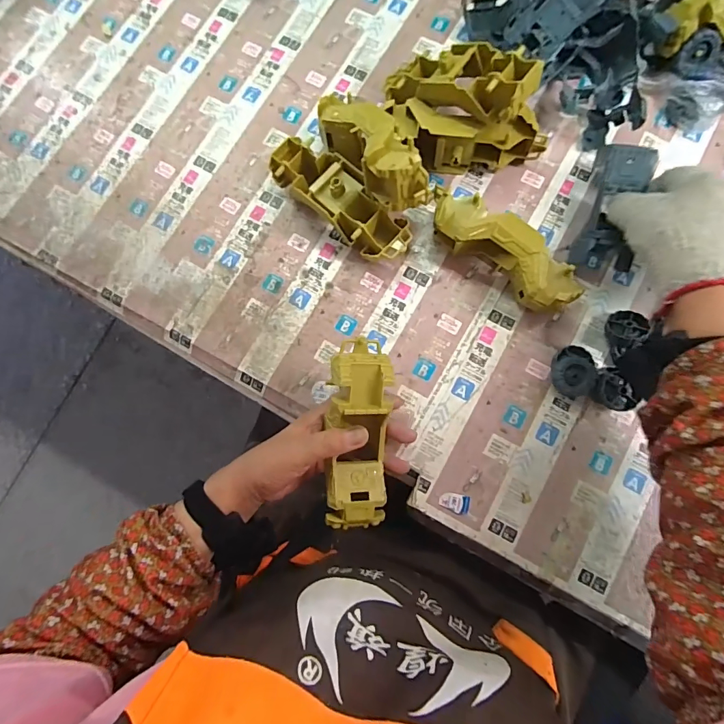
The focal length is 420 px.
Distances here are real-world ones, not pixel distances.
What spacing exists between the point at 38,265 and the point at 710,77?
2.588ft

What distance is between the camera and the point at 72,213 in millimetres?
503

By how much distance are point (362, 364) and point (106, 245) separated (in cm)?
35.6

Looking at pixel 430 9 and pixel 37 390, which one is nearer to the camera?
pixel 430 9

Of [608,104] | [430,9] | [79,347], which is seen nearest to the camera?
[608,104]

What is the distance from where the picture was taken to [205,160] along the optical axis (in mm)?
500

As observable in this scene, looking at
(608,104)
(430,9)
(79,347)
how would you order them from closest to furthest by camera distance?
(608,104) < (430,9) < (79,347)

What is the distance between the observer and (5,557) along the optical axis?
1.236 metres

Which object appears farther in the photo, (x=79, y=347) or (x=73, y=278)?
(x=79, y=347)

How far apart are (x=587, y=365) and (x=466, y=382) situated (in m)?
0.117

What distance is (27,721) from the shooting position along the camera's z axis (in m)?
0.245

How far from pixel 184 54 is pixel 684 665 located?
0.754 metres

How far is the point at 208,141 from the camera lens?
50.4cm

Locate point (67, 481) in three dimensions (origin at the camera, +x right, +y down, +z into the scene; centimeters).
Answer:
(-90.7, 36.8, 128.4)

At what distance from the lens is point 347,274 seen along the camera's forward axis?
0.459 meters

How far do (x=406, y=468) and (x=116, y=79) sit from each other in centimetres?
60.2

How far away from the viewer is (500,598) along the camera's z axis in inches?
18.07

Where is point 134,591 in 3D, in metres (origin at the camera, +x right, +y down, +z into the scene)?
(-0.184, 0.187, 0.338)

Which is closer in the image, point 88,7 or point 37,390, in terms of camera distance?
point 88,7

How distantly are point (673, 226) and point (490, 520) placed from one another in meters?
0.301

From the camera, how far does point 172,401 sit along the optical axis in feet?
4.100

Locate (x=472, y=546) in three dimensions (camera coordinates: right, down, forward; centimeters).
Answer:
(11.3, 18.8, 42.5)

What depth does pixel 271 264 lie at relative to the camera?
0.469 meters
